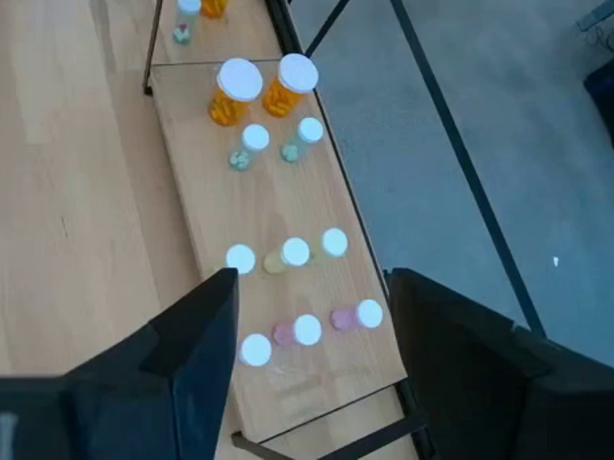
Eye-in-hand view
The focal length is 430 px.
Q1. Quick one: gripper-relative move to the white cap @ [240, 79], all three components? Roughly is fine. Answer in a sentence.
A1. Move 4 cm left, 3 cm up and 35 cm forward.

Q2. Quick one: gripper-relative move to the pink bottle @ [363, 314], all three components? Roughly is fine. Answer in a sentence.
A2. Move 8 cm right, 17 cm down and 25 cm forward.

